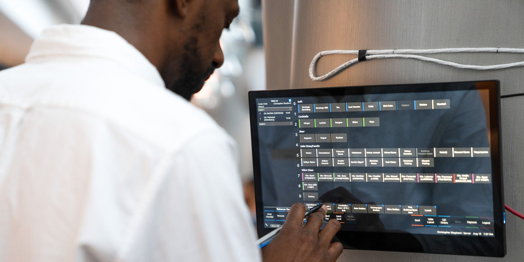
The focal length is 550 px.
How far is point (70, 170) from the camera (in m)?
0.519
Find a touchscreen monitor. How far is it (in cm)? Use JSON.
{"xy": [385, 164], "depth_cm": 81.0}
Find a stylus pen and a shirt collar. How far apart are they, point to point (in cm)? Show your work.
Stylus pen: pixel (274, 232), depth: about 78.4 cm
Shirt collar: pixel (92, 48), depth: about 59.3 cm
Gap in the image plane: about 30.7 cm
Depth gap = 78.4 - 59.3 = 19.1 cm
Distance = sqrt(gap in the image plane^2 + depth gap^2) = sqrt(30.7^2 + 19.1^2) = 36.2 cm
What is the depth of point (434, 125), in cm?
78.2
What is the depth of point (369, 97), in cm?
80.6
